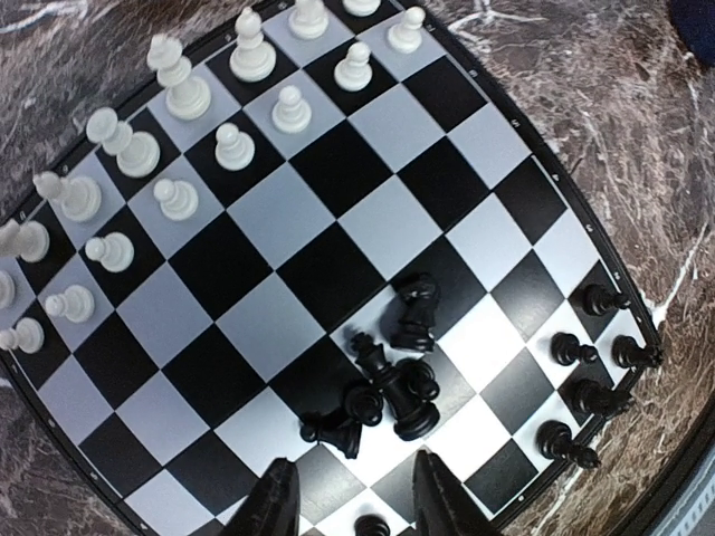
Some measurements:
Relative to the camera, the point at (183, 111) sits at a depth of 14 centimeters.
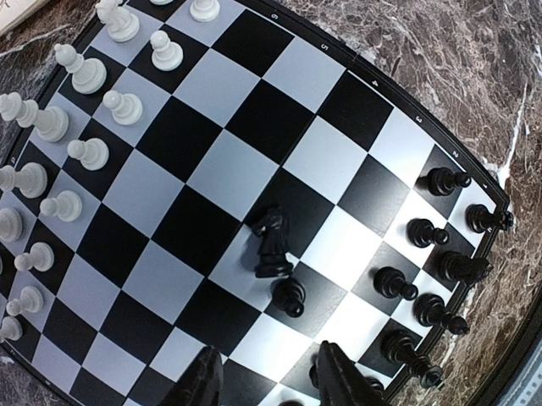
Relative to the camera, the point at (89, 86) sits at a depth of 12 centimeters.
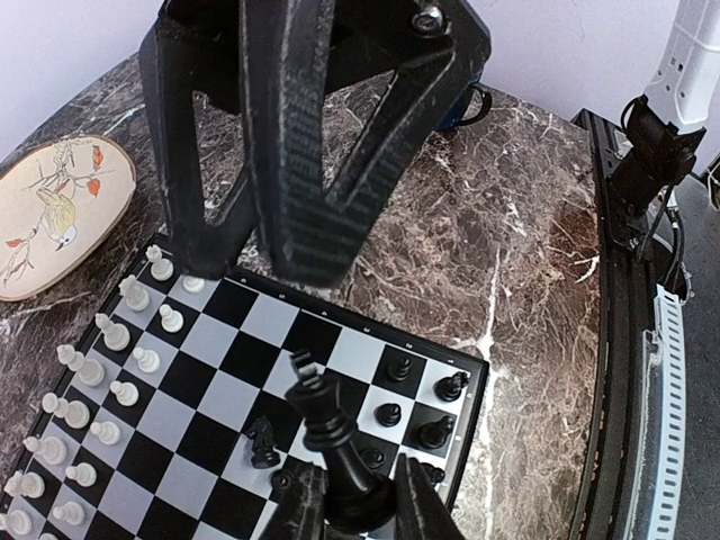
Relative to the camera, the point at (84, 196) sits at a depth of 31 centimeters.
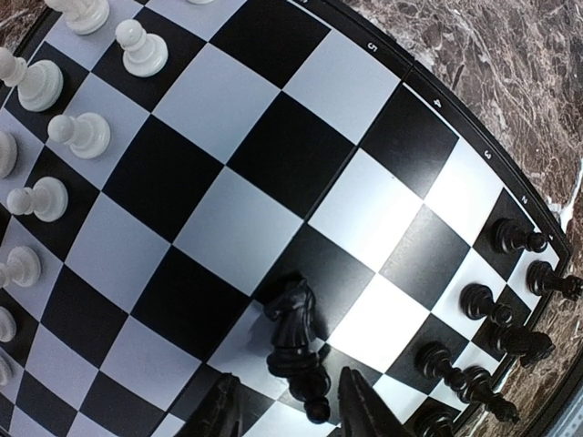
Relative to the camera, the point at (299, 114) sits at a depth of 10 centimeters.
